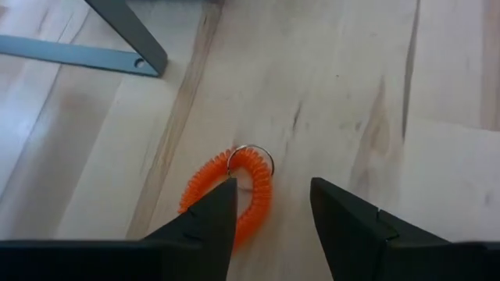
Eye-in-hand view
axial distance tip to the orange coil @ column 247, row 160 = 1 in.
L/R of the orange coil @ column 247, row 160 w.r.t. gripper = Left.
